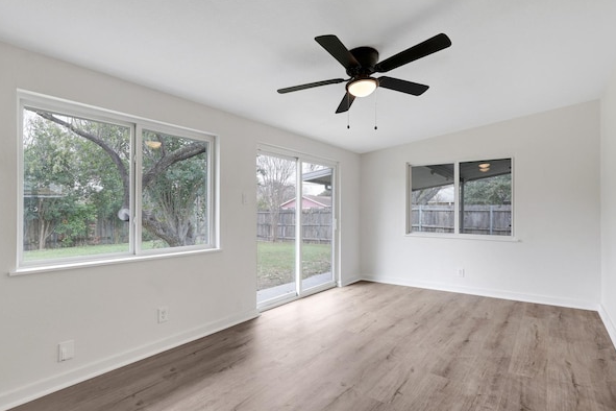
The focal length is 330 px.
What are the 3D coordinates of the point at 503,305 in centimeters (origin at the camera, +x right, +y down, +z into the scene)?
(254, 129, 422)

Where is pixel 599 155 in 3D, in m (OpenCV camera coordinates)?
(3.54, -0.60, 3.95)

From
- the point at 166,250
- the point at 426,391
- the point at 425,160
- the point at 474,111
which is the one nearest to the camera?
the point at 426,391

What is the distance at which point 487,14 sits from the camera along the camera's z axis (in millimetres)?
2140

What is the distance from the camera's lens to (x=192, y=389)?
7.45 ft

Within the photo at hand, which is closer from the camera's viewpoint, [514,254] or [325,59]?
[325,59]

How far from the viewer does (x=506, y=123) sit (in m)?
4.56

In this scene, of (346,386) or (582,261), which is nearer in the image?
(346,386)

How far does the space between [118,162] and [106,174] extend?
0.47 feet

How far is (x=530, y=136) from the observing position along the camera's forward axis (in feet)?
14.4

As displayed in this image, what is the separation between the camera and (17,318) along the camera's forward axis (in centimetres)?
212

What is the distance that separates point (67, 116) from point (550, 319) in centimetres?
507

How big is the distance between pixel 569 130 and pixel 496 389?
353 centimetres

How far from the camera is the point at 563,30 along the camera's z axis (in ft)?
7.87

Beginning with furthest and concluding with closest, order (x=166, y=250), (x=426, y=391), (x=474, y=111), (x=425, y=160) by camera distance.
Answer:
(x=425, y=160) → (x=474, y=111) → (x=166, y=250) → (x=426, y=391)

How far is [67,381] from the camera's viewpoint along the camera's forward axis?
230 centimetres

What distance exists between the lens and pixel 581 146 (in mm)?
4066

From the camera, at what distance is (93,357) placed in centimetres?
245

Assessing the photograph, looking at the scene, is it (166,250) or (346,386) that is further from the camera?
(166,250)

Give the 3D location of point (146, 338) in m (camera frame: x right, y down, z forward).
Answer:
(-1.36, 1.12, 2.78)

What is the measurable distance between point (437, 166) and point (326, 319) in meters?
3.05

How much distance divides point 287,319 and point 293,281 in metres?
0.91

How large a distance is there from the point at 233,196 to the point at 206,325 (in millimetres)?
1339
